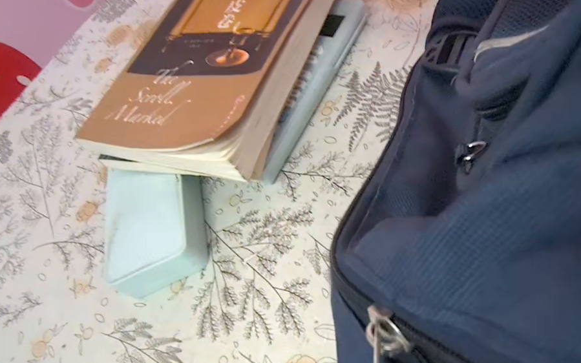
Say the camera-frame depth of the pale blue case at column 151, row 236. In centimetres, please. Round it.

approx. 32 cm

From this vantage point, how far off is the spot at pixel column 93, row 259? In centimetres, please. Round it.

approx. 37 cm

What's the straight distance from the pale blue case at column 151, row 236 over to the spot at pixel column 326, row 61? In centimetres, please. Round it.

approx. 18 cm

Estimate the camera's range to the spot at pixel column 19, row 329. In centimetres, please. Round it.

approx. 37 cm

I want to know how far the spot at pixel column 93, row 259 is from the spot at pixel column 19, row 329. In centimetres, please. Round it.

approx. 7 cm

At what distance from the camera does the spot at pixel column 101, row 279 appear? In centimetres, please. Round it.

approx. 36 cm

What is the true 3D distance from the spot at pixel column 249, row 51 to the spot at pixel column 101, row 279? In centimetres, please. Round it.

approx. 19 cm

